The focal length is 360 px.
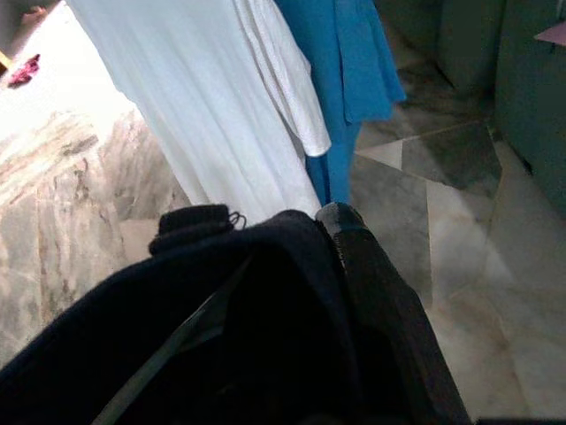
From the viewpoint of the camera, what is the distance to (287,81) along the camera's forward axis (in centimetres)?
48.6

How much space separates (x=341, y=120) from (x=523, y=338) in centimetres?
56.0

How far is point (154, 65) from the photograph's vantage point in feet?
1.979

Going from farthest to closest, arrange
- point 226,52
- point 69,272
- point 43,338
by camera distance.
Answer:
1. point 69,272
2. point 226,52
3. point 43,338

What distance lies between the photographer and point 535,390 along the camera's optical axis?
65.5 cm

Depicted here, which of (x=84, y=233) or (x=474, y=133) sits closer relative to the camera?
(x=474, y=133)

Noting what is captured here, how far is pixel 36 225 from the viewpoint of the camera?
1311 millimetres

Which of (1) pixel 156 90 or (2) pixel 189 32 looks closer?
(2) pixel 189 32

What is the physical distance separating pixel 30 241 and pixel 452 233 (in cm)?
137.3

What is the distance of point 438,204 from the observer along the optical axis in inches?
34.39

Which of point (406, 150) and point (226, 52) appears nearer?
point (226, 52)

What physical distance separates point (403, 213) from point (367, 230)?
854 millimetres

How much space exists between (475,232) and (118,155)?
1.238 meters

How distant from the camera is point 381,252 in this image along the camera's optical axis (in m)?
0.074

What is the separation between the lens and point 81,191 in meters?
1.332

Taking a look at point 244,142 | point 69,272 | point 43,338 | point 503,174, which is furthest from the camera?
point 69,272

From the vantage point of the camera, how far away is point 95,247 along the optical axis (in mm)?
1158

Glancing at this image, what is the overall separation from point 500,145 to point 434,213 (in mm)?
252

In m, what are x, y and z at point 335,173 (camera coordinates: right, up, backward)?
(0.098, 0.064, -0.666)

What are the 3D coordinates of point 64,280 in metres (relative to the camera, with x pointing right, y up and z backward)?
(-0.690, -0.228, -1.126)

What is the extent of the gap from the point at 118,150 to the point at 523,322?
1387mm

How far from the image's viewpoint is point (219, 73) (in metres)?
0.537

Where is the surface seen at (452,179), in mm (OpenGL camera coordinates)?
(425, 71, -895)
